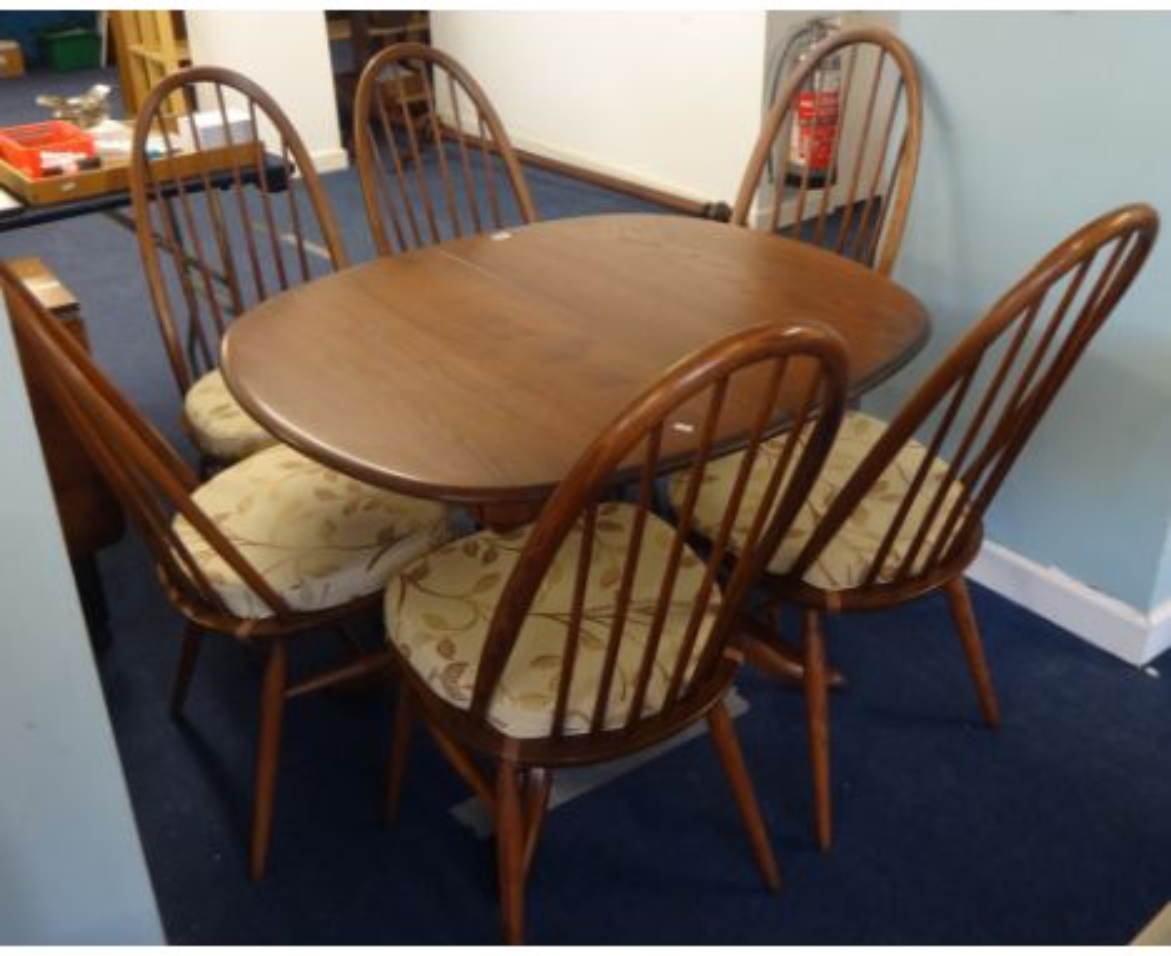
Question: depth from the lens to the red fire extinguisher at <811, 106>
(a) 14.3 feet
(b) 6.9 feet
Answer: (a)

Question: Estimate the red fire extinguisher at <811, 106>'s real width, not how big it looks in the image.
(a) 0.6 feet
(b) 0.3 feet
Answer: (a)

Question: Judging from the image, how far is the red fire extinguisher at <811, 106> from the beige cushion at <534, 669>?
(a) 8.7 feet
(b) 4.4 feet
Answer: (a)

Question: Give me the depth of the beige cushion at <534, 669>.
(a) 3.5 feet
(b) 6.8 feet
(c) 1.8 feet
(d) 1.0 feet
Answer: (b)

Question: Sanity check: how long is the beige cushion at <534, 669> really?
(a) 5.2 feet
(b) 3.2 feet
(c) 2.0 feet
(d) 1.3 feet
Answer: (d)

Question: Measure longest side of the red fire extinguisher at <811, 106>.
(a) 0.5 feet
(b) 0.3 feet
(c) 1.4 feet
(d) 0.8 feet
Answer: (c)

